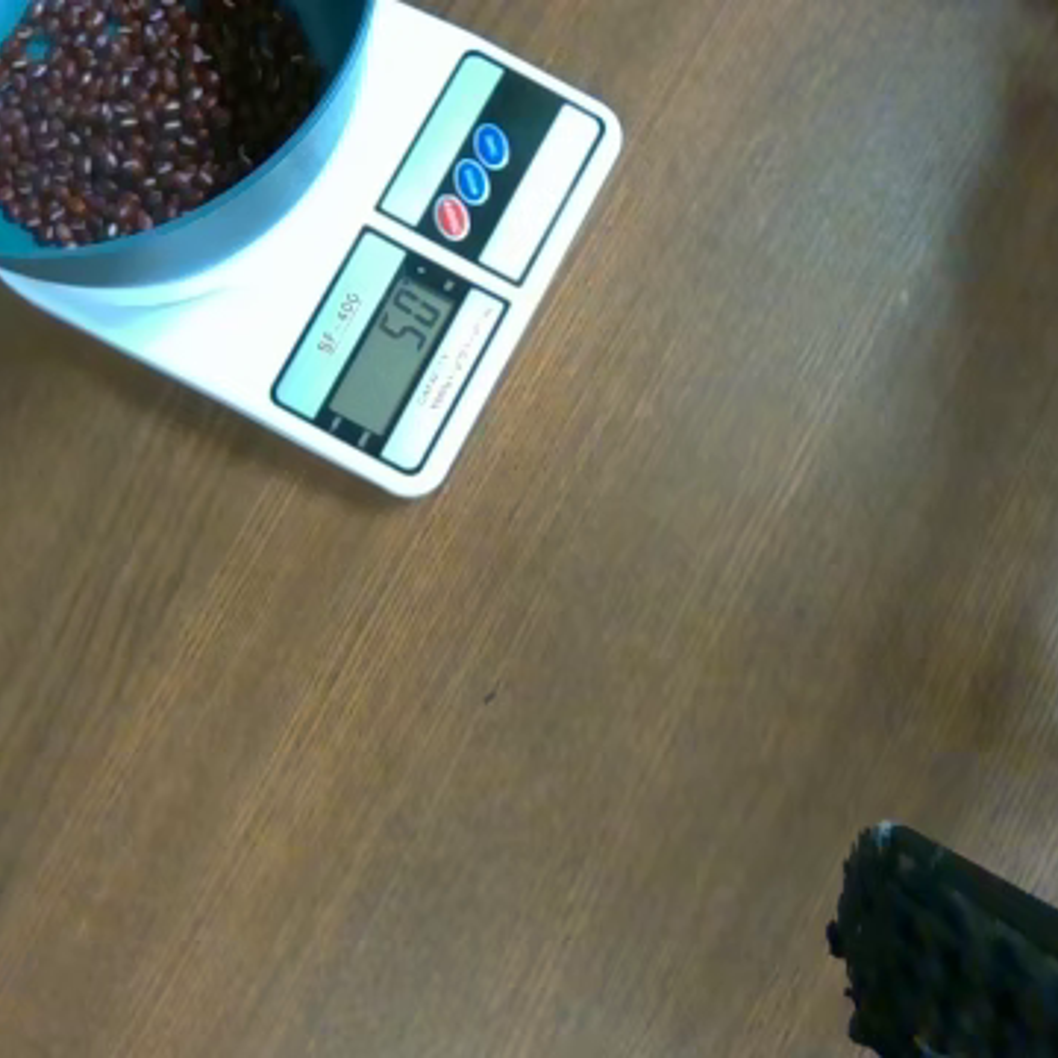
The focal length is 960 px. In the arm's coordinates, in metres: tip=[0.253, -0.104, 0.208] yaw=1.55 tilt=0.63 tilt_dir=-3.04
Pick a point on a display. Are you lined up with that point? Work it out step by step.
Display: at (418, 310)
Spot straight below the gripper: (471, 750)
Gap right in the image ≈ -0.017 m
Gap up in the image ≈ 0.144 m
Image right, in the arm's axes = (cos(yaw), sin(yaw)) = (cos(1.55), sin(1.55)) = (0.021, 1.000)
Image up, in the arm's axes = (-sin(yaw), cos(yaw)) = (-1.000, 0.021)
Move = gap right · image right + gap up · image up = -0.017 · (0.021, 1.000) + 0.144 · (-1.000, 0.021) = (-0.144, -0.014) m
New position = tip + move = (0.253, -0.104) + (-0.144, -0.014) = (0.109, -0.118) m
Length of the move = √((-0.144)² + (-0.014)²) = 0.145 m
Lined up (within 0.02 m)? 0.145 ≥ 0.02, so no
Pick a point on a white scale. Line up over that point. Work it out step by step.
White scale: at (345, 333)
Spot straight below the gripper: (471, 750)
Gap right in the image ≈ -0.041 m
Gap up in the image ≈ 0.135 m
Image right, in the arm's axes = (cos(yaw), sin(yaw)) = (cos(1.55), sin(1.55)) = (0.021, 1.000)
Image up, in the arm's axes = (-sin(yaw), cos(yaw)) = (-1.000, 0.021)
Move = gap right · image right + gap up · image up = -0.041 · (0.021, 1.000) + 0.135 · (-1.000, 0.021) = (-0.136, -0.038) m
New position = tip + move = (0.253, -0.104) + (-0.136, -0.038) = (0.117, -0.142) m
Length of the move = √((-0.136)² + (-0.038)²) = 0.141 m
Lined up before moving (within 0.02 m)? 0.141 ≥ 0.02, so no
